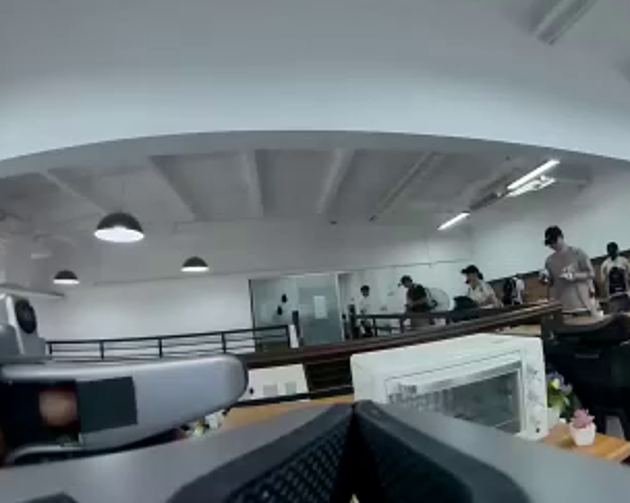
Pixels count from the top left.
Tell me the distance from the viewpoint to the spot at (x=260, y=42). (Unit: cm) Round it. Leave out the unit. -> 170
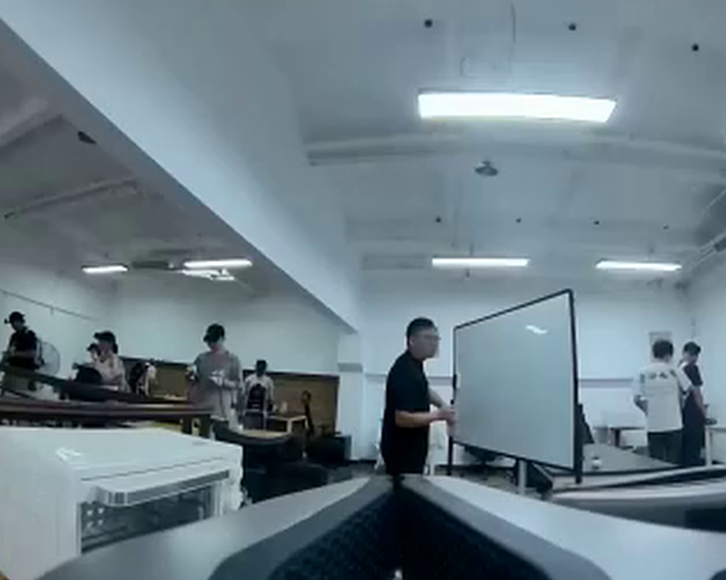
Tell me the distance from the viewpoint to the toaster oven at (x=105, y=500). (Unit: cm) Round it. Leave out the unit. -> 37
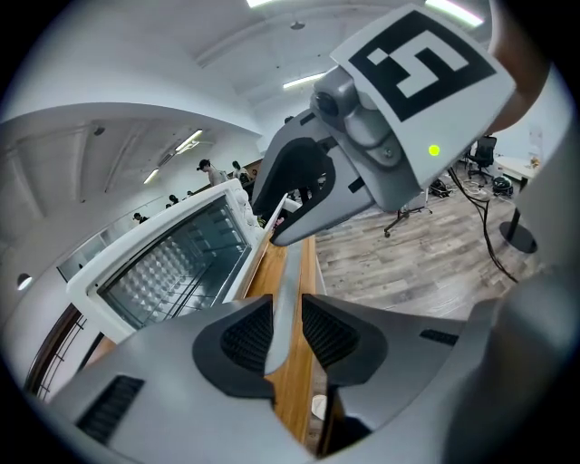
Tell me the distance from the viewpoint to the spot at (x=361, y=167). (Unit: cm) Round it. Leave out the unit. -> 9
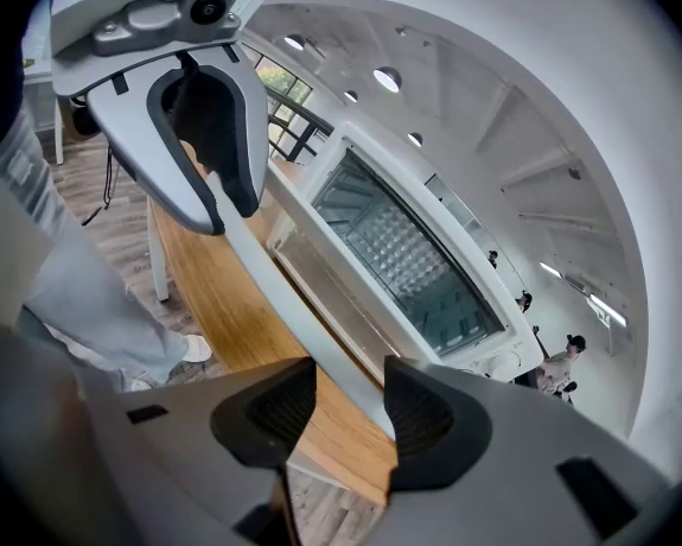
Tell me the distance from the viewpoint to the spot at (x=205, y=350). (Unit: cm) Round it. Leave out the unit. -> 71
